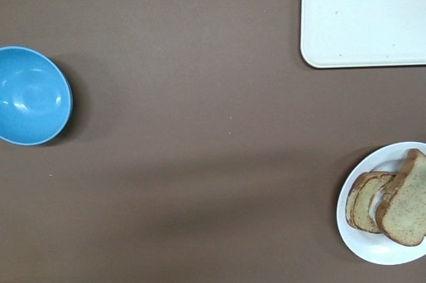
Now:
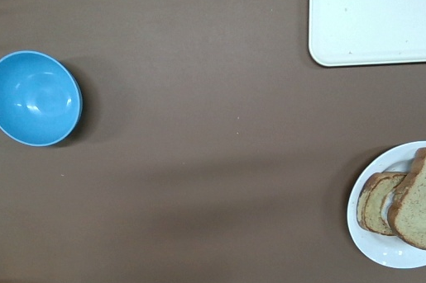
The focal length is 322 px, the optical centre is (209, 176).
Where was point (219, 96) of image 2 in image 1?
[212, 95]
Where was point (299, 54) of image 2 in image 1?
[291, 55]
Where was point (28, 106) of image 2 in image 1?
[15, 103]
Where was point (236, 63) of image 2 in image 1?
[229, 63]
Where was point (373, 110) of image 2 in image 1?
[362, 111]
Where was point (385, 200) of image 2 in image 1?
[373, 199]
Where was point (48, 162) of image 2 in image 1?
[36, 162]
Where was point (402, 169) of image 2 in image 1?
[389, 169]
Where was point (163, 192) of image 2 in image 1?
[155, 192]
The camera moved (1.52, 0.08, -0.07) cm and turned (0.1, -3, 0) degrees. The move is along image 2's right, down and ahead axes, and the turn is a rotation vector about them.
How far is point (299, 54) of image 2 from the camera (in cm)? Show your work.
Same point in image 1: (291, 55)
Lens distortion: small
Corrected for the turn = (291, 55) rotated by (-0.1, 3, 0) degrees = (309, 54)
Parallax in x = 309 - 299 = 10 px
Pixels from centre = 309 - 209 = 100 px
Depth = (focal length * move right - pixels from centre * move ahead) / parallax = (322 * 1.52 - 100 * (-0.07)) / 10 = (489.44 - (-7)) / 10 = 496.44 / 10 = 49.6 cm
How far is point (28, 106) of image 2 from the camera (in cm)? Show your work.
Same point in image 1: (15, 103)
Lens distortion: small
Corrected for the turn = (15, 103) rotated by (-0.1, 3, 0) degrees = (37, 106)
Parallax in x = 37 - 28 = 9 px, too small to triangulate
Estimated depth ~ 49.9 cm
